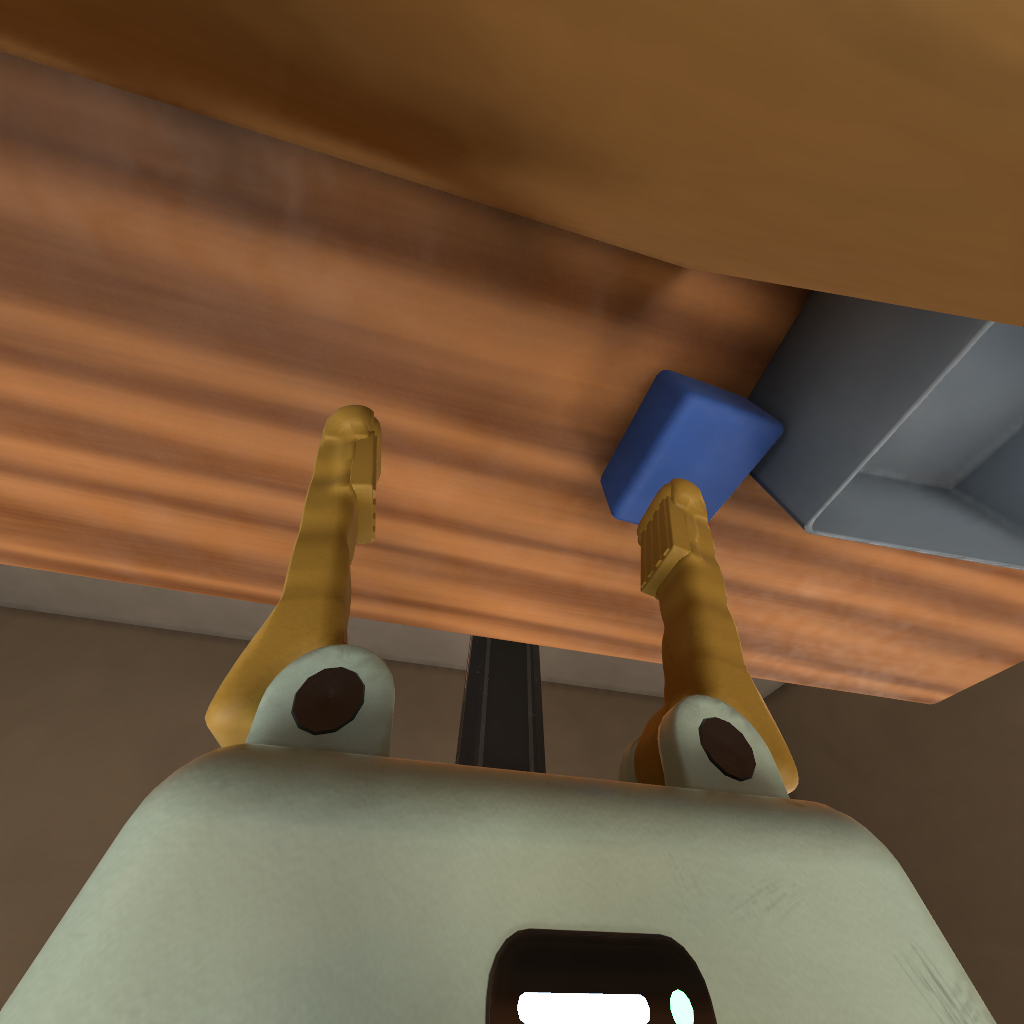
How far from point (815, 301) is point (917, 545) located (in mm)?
118

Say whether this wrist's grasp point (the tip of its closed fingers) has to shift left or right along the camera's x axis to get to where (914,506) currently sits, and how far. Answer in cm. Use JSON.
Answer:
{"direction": "right", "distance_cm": 21.5}

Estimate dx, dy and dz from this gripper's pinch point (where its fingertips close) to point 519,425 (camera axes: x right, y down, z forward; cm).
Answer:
(0.1, -3.7, 7.5)

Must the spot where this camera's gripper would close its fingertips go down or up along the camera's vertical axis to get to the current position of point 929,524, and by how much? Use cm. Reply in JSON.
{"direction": "down", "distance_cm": 2.0}

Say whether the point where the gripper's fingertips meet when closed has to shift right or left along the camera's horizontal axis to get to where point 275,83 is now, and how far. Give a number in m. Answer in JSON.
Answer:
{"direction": "left", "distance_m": 0.032}

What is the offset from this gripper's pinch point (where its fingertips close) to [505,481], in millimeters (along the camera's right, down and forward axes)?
(-8, -6, 98)

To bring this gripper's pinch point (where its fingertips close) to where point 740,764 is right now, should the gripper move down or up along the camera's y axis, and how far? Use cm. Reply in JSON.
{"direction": "down", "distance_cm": 5.4}

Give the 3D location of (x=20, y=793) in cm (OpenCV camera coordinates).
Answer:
(-150.6, 86.3, 110.1)

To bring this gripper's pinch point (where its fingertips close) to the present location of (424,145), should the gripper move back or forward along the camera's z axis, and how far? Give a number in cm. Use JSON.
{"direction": "back", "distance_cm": 8.0}

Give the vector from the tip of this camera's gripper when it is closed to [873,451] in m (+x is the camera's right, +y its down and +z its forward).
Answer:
(0.127, -0.008, -0.006)

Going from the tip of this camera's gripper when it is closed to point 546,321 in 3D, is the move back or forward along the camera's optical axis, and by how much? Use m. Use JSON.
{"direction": "forward", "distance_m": 0.042}

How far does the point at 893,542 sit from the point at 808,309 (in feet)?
0.366

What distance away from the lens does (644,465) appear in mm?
179

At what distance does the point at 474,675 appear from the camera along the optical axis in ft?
1.834

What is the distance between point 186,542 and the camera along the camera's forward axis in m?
0.269

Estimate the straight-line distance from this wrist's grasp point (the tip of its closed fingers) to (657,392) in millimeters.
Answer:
97

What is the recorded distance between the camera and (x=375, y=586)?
29.7cm

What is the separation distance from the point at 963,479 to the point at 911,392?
7.05 inches

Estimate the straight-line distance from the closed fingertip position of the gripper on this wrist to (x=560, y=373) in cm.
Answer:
8.6

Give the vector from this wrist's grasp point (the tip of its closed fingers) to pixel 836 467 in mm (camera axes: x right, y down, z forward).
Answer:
(124, -4, 6)
